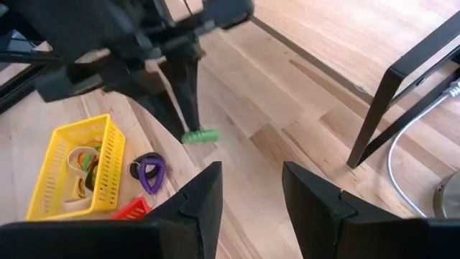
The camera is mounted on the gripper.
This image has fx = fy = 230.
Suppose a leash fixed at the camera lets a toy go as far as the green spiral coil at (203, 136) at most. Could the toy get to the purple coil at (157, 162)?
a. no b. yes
a
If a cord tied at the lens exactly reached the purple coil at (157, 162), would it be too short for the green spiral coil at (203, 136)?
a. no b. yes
a
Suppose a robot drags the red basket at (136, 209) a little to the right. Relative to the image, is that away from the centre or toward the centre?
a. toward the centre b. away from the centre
a
